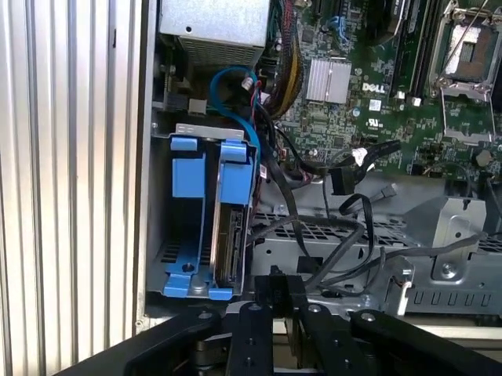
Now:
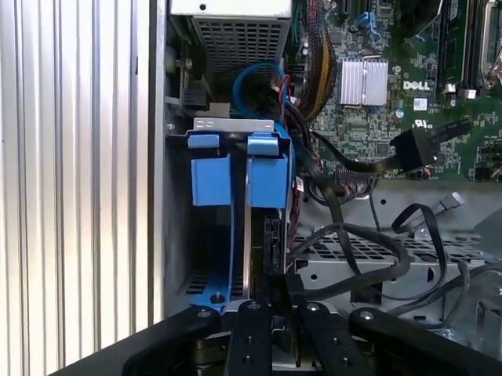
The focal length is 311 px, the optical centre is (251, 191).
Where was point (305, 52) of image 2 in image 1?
[278, 48]
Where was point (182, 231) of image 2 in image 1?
[159, 210]
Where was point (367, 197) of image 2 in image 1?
[321, 182]
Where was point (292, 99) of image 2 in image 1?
[263, 96]
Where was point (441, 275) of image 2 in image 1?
[368, 254]
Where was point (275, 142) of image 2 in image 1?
[244, 149]
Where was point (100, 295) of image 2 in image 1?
[77, 255]
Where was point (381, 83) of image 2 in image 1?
[343, 83]
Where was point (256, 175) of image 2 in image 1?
[226, 177]
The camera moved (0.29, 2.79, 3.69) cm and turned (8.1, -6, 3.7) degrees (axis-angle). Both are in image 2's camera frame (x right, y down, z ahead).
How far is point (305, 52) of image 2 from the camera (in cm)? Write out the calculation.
In image 1: (278, 48)
Lens distortion: small
With the camera's turn undone = (278, 48) rotated by (-8.1, 6, -3.7) degrees = (301, 95)
Disparity in y = 95 - 52 = 43 px
Pixels from centre = 95 - 191 = -96 px
Depth = (focal length * move down - pixels from centre * move ahead) / disparity = (311 * 2.79 - (-96) * 3.69) / 43 = (867.69 - (-354.24)) / 43 = 1221.93 / 43 = 28.4 cm
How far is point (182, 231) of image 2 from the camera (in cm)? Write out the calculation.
In image 1: (159, 210)
Lens distortion: small
With the camera's turn undone = (159, 210) rotated by (-8.1, 6, -3.7) degrees = (195, 259)
Disparity in y = 259 - 231 = 28 px
Pixels from centre = 259 - 191 = 68 px
Depth = (focal length * move down - pixels from centre * move ahead) / disparity = (311 * 2.79 - 68 * 3.69) / 28 = (867.69 - 250.92) / 28 = 616.77 / 28 = 22.0 cm
